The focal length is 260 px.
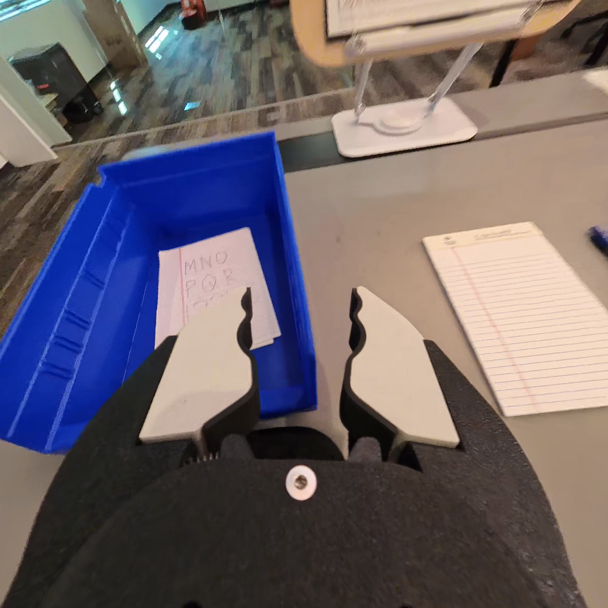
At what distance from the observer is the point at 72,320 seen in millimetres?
223

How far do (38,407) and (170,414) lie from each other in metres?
0.205

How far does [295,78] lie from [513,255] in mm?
3332

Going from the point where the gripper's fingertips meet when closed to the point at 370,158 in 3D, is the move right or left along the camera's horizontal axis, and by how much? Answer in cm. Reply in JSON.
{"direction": "right", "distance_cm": 11.3}

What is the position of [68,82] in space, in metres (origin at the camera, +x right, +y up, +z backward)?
(-2.407, 2.268, -2.608)

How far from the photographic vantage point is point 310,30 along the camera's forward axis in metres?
0.313

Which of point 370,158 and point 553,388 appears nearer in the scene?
point 553,388

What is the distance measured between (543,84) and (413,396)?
74.6cm

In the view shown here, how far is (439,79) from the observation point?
2203mm

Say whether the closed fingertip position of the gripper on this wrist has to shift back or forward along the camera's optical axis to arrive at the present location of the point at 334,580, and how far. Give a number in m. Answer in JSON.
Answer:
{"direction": "back", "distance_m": 0.106}

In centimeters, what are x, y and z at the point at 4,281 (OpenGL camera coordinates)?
(-178.2, 13.1, -151.6)

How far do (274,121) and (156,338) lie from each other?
2503 mm

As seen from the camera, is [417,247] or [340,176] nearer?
[417,247]

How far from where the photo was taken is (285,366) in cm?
24.8

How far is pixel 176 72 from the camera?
3315 mm

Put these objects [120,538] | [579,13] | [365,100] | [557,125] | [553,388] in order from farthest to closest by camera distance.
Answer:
[579,13] → [365,100] → [557,125] → [553,388] → [120,538]

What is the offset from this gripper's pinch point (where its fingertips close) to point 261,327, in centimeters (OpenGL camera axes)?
(-4.5, -3.3, -12.8)

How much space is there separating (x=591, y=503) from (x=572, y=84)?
2.260 ft

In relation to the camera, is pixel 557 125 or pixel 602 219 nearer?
pixel 602 219

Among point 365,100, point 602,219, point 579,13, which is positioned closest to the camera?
point 602,219

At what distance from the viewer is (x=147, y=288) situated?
12.70 inches

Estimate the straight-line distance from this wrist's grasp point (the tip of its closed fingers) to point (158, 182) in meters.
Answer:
0.288

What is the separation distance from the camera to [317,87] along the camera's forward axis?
2.468m

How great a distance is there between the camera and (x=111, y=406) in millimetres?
67

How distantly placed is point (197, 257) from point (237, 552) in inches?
13.53

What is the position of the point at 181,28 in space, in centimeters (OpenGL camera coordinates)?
(-221.3, 499.8, -462.5)

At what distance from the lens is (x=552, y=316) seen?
0.244m
